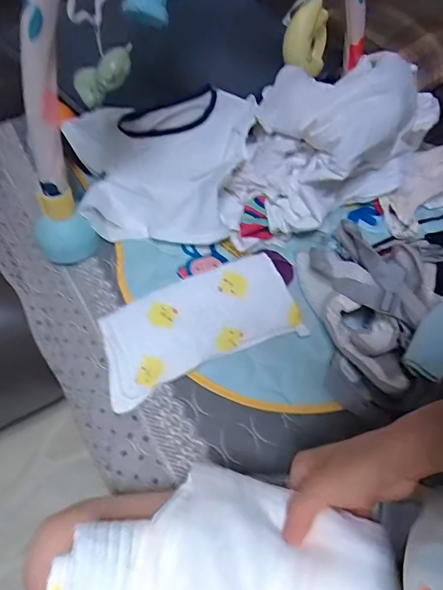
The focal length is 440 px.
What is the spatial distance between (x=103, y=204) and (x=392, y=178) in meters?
0.461

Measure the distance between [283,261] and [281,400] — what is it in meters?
0.215

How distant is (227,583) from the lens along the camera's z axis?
0.990ft

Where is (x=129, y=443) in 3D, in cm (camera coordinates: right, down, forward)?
(-11.0, 17.8, 52.3)

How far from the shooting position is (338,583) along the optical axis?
1.020 feet

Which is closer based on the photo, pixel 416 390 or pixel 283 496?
pixel 283 496

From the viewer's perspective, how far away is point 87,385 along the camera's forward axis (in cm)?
56.7

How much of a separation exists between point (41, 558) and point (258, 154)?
57.7 cm

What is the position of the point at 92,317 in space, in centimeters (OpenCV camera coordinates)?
(-18.2, 3.1, 61.4)

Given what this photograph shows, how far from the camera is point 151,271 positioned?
0.636 metres

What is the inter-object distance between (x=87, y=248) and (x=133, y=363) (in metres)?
0.203

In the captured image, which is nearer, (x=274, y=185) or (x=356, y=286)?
(x=356, y=286)

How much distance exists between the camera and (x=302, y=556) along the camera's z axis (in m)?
0.328

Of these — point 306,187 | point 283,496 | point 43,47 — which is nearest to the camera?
point 283,496

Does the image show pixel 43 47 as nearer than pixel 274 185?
Yes

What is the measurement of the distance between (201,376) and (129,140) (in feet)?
1.279

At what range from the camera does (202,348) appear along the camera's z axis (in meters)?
0.557

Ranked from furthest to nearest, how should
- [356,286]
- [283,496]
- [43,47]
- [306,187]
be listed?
[306,187]
[356,286]
[43,47]
[283,496]

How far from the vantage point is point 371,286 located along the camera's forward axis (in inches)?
22.14

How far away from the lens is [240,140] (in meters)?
0.682

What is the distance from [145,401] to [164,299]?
0.140 meters

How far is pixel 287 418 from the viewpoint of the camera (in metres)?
0.532

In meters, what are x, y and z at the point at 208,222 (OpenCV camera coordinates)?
(-0.019, -0.107, 0.640)
